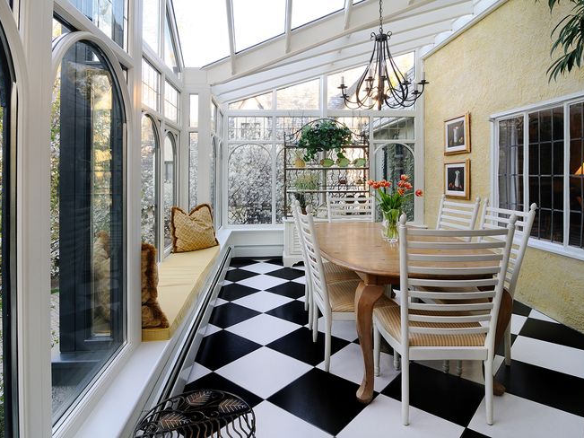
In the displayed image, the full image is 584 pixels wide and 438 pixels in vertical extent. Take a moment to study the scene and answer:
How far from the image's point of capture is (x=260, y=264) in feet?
16.2

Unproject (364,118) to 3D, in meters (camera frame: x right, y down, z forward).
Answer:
(1.12, -1.55, 5.44)

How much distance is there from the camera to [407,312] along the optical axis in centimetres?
165

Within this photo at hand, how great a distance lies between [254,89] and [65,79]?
4.29m

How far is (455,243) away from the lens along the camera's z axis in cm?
152

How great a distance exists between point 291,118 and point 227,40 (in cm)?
170

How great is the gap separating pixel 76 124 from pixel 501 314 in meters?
2.06

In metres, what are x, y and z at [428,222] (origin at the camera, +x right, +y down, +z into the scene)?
(2.07, 0.05, 5.36)

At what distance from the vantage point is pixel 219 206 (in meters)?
4.92

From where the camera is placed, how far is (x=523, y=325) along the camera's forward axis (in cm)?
291

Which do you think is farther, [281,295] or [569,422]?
[281,295]

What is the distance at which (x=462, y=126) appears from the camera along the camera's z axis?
4.40 meters

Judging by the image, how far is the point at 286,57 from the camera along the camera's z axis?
3.99 meters

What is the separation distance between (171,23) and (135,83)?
7.80 ft

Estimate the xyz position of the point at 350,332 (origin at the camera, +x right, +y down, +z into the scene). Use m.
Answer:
(0.45, 0.88, 2.76)

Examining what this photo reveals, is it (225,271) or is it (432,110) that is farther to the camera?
(432,110)

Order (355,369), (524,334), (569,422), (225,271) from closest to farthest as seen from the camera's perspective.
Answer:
(569,422), (355,369), (524,334), (225,271)

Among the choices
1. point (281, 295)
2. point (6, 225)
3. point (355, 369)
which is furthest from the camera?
point (281, 295)

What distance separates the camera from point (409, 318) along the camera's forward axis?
1.65 m

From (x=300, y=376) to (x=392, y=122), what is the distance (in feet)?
14.6

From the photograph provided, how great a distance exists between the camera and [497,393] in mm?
1919

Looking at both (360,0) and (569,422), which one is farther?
(360,0)

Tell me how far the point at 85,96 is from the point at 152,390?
46.9 inches
